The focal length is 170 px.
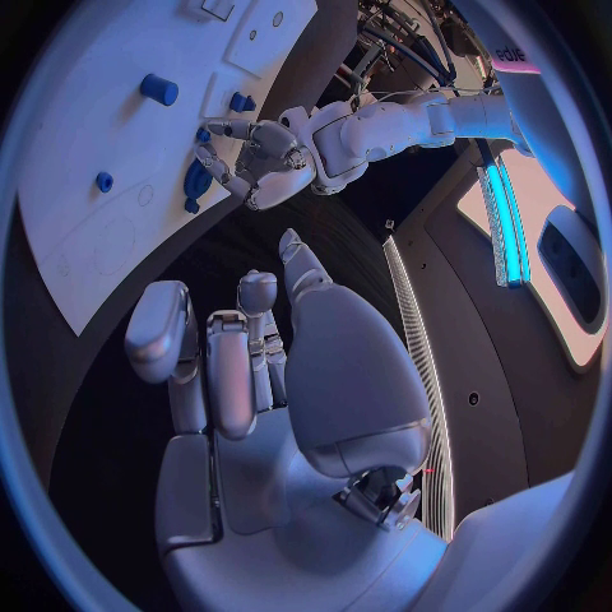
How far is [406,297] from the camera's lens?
7.392ft

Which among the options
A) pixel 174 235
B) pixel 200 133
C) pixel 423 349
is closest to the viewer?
pixel 200 133

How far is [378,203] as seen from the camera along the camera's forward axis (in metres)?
2.838

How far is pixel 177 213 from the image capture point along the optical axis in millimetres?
227

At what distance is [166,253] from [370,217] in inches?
133.62

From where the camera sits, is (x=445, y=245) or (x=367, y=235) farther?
(x=367, y=235)

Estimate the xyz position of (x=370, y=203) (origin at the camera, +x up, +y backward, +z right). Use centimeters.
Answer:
(153.0, -284.7, 129.0)

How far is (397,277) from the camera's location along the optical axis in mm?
2568

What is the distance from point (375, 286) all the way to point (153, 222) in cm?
208.1

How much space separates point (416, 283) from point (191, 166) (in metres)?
2.701

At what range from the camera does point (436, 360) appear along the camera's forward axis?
4.930 ft

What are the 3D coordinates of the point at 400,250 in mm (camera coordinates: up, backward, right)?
(789, -2714, 1783)

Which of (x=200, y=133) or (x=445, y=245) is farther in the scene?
(x=445, y=245)

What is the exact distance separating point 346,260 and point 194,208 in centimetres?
159.4

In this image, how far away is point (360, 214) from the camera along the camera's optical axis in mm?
2942

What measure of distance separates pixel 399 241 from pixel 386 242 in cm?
34.7

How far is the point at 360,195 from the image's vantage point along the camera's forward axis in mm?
2794

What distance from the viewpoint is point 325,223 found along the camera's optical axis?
5.805ft

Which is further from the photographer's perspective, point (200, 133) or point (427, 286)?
point (427, 286)

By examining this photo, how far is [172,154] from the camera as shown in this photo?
149mm

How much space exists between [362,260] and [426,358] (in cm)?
120.9

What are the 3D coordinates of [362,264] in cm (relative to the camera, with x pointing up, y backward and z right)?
(39.2, -195.6, 73.4)

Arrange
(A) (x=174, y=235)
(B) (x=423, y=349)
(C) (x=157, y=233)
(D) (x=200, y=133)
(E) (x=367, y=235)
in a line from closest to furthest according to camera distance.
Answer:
(D) (x=200, y=133), (C) (x=157, y=233), (A) (x=174, y=235), (B) (x=423, y=349), (E) (x=367, y=235)
